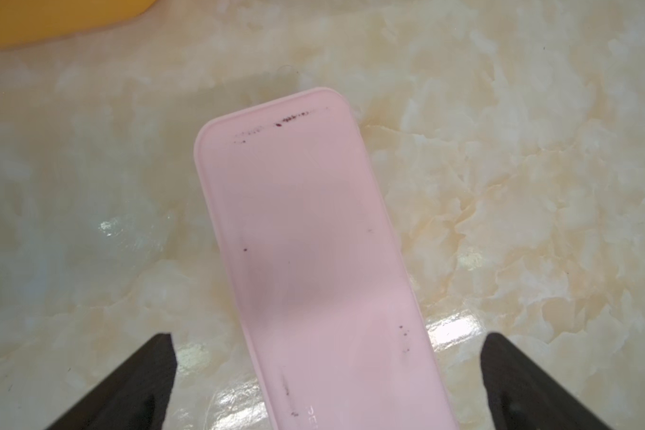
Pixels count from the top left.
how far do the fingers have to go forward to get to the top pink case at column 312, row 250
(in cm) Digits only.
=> 6.7
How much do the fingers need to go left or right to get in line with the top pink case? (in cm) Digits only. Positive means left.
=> 0.9
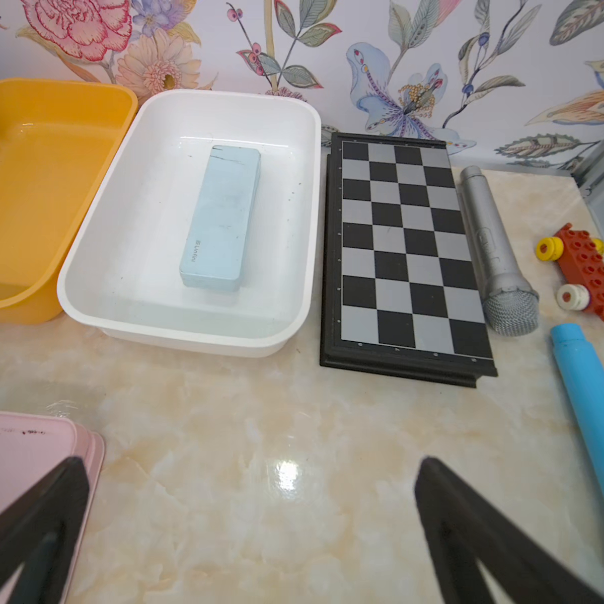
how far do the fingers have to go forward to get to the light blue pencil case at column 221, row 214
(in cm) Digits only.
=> 32.5
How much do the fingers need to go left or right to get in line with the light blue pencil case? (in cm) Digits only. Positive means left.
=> 4.0
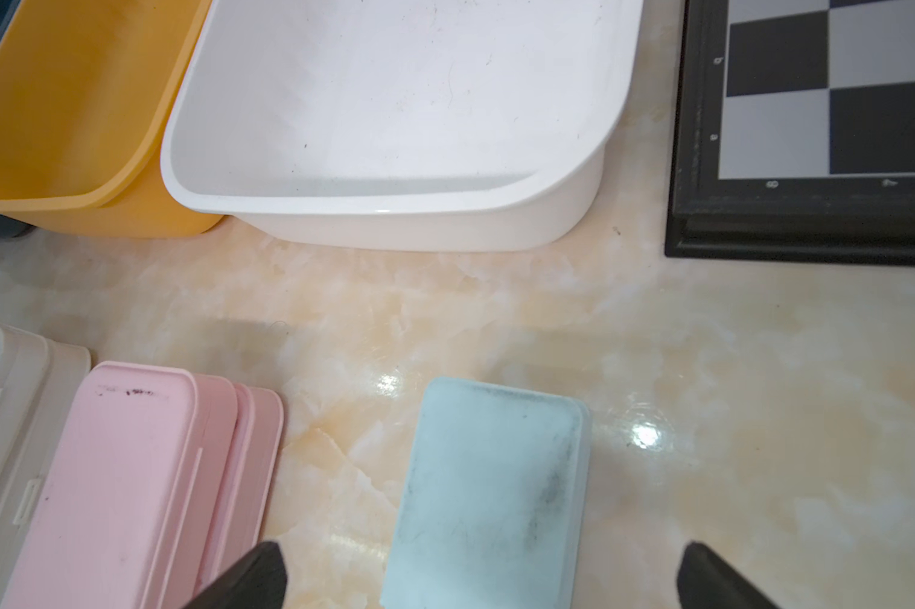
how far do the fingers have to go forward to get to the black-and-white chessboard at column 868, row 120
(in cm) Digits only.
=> 10.8
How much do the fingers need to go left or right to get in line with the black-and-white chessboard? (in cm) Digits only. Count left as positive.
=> -14.2
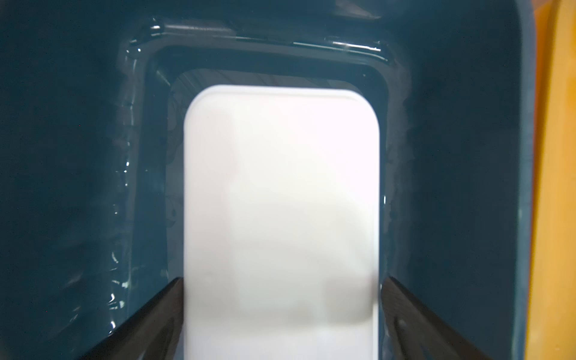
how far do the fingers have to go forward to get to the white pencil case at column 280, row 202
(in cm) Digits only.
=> 0.9
